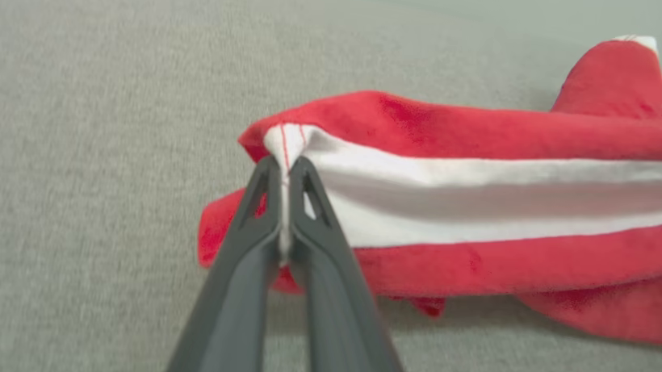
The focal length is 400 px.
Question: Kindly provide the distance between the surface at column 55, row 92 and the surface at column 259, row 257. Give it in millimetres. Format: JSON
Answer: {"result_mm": 169}

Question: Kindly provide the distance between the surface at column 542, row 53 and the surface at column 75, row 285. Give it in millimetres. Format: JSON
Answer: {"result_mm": 446}

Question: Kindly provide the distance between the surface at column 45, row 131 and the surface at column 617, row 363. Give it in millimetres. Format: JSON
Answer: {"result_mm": 271}

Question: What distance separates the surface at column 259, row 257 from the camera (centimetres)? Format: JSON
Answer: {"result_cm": 7.4}

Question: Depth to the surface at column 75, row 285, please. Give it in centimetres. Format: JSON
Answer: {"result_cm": 12.9}

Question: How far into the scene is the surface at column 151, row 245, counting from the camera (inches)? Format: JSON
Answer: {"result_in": 5.8}

